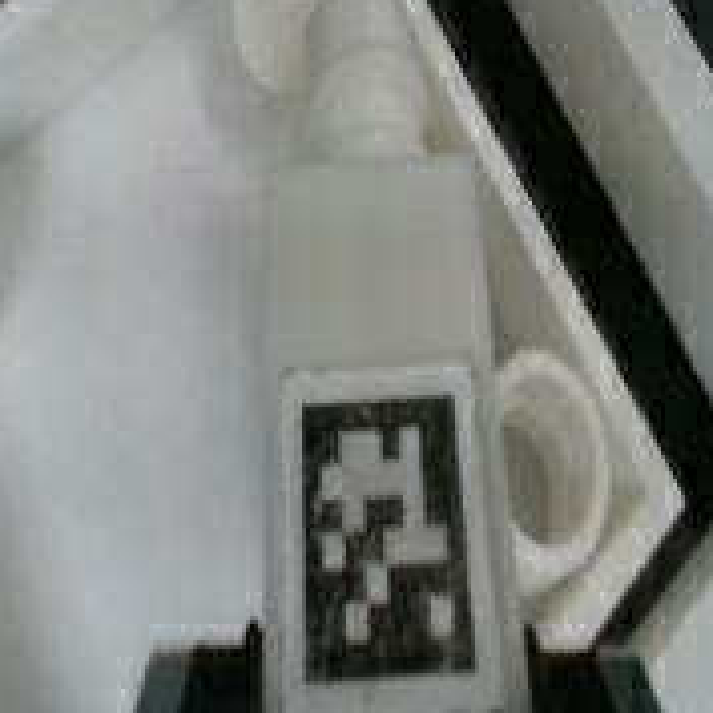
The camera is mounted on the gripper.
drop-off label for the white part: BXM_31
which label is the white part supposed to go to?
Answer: it should go to BXM_31.
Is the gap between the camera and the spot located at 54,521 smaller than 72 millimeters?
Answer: No.
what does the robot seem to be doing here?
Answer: gripping or handling a tagged white part
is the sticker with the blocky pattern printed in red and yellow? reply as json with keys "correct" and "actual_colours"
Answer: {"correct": false, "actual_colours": ["black", "white"]}
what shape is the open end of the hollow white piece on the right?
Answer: round, like a ring
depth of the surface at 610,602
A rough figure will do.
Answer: About 148 millimeters.
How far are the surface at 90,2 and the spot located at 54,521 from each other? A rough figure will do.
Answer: About 81 millimeters.
